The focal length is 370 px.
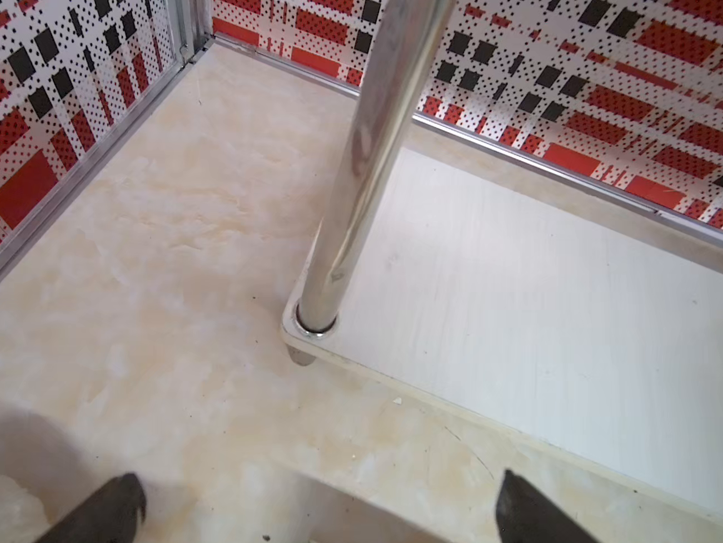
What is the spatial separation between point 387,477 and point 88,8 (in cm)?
47.1

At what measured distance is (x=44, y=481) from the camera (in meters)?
0.21

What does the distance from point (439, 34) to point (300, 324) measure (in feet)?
0.58

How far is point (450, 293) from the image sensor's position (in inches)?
11.20

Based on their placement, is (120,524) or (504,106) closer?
(120,524)

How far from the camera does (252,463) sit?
9.85 inches

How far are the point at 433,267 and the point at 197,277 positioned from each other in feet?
0.64

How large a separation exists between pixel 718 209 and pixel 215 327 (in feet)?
2.12

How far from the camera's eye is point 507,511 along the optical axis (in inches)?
3.60

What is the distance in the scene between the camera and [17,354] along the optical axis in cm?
23.7

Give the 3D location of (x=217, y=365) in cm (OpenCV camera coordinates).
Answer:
(-11.2, 6.8, 27.5)

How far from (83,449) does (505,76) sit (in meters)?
0.55

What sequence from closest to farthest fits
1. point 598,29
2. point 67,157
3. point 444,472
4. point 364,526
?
point 364,526 → point 444,472 → point 67,157 → point 598,29

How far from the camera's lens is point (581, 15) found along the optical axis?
0.42 metres

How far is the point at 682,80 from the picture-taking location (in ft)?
1.49

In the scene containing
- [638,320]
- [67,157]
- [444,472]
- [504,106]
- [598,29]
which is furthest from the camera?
[504,106]

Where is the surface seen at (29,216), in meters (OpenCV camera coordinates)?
(-0.332, -0.052, 0.334)

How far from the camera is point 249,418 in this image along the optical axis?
0.26 metres

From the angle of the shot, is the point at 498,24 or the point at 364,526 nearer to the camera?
the point at 364,526

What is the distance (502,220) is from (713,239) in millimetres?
393

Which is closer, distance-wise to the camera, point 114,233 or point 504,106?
point 114,233

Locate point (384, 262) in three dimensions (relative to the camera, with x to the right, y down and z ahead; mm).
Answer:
(15, -6, 282)

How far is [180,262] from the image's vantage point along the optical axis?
1.004ft
